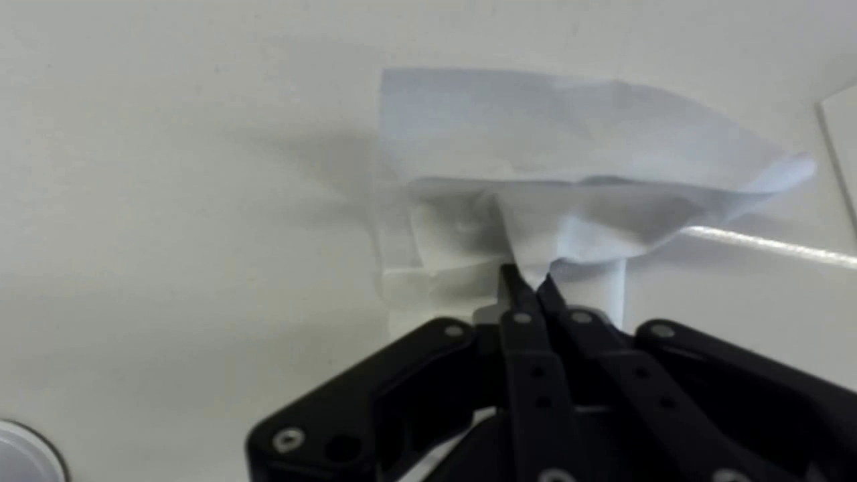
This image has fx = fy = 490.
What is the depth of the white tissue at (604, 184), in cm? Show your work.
Physical size: about 12.9 cm
Endpoints: (389, 167), (767, 198)
Apparent size = sqrt((767 - 389)^2 + (198 - 167)^2) = 379 px
Depth = focal length * physical size / apparent size = 490 * 12.9 / 379 = 16.7 cm
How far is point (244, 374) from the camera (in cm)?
18.0
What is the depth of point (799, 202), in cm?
17.0
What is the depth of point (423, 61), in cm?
15.5
